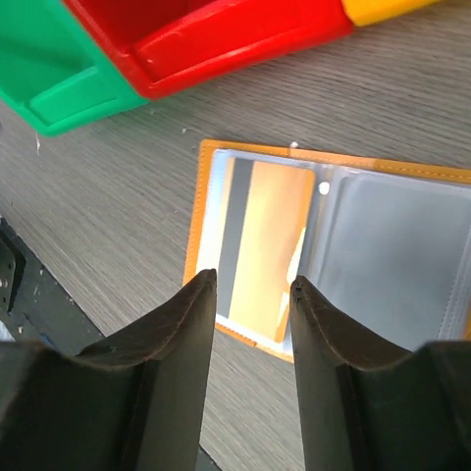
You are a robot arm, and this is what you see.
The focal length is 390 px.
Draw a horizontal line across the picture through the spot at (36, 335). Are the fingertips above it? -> yes
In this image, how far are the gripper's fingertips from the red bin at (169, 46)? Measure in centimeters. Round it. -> 11 cm
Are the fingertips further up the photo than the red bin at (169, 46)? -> no
